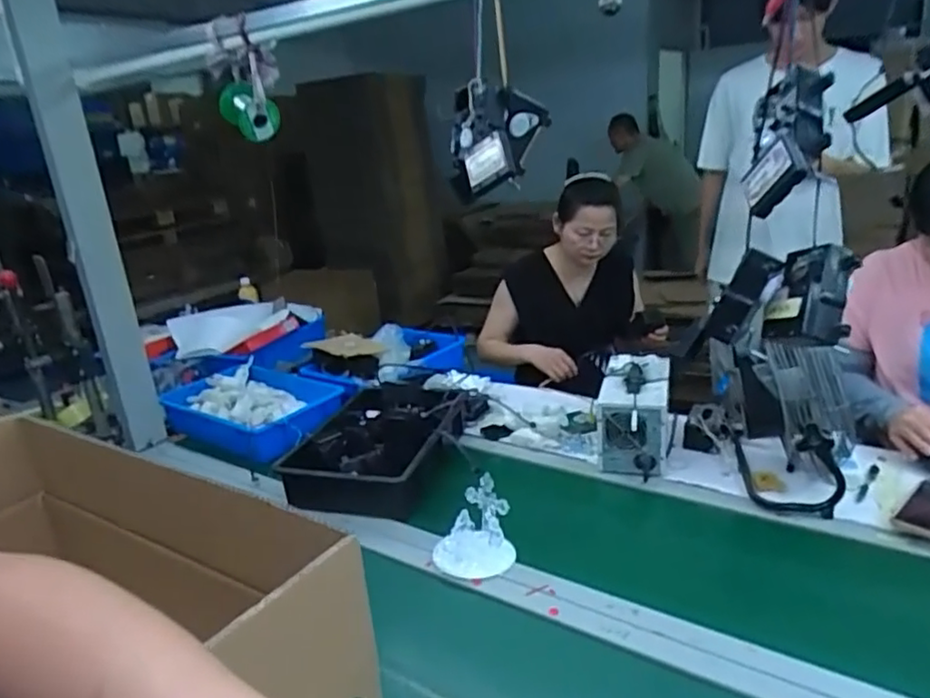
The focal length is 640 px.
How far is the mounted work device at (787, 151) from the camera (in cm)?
64.3
